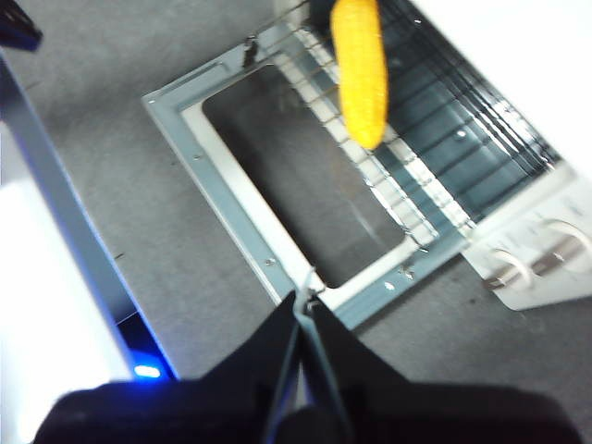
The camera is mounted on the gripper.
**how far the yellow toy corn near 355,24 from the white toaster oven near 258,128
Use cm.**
Somewhere around 15.1 cm.

